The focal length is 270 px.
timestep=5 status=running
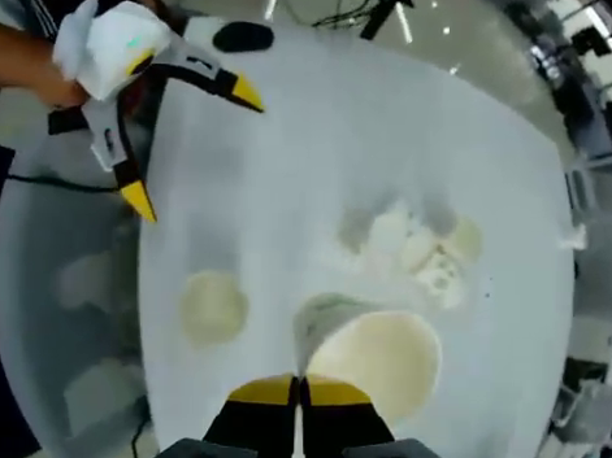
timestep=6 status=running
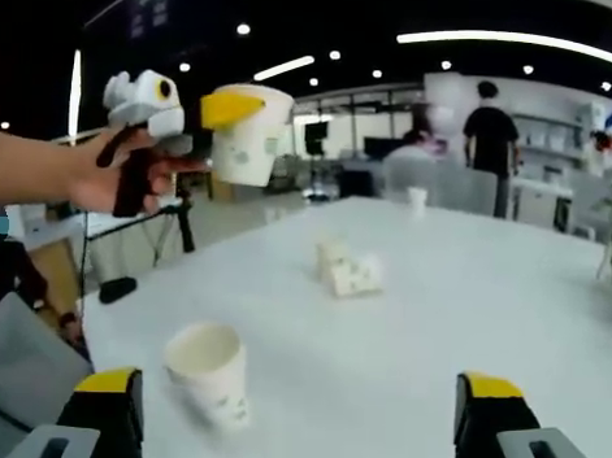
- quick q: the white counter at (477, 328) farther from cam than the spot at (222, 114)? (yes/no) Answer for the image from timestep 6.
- Yes
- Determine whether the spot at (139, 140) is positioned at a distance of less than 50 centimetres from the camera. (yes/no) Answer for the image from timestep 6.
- Yes
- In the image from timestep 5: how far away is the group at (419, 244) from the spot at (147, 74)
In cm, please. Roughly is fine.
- Estimated: 37 centimetres.
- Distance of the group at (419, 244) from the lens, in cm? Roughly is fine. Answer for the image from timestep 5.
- Close to 34 centimetres.
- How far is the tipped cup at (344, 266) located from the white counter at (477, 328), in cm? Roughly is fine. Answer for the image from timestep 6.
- Around 24 centimetres.
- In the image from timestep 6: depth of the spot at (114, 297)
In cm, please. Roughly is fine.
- It's roughly 47 centimetres from the lens.
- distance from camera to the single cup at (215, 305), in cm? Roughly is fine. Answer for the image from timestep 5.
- Looks like 25 centimetres.
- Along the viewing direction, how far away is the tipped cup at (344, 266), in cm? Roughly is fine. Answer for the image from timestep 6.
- Looks like 45 centimetres.
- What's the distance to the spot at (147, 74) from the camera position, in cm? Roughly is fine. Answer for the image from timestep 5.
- Close to 20 centimetres.
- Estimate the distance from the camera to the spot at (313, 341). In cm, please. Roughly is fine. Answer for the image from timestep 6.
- Its depth is about 35 centimetres.
